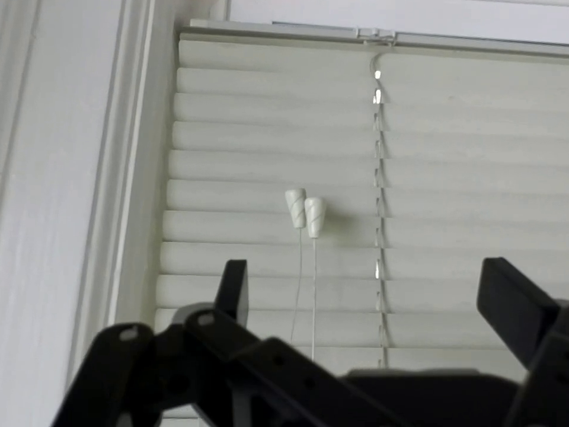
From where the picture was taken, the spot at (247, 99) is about 27.2 cm away.
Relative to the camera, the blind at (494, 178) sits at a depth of 27.3 cm.
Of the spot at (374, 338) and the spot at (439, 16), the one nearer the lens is the spot at (374, 338).
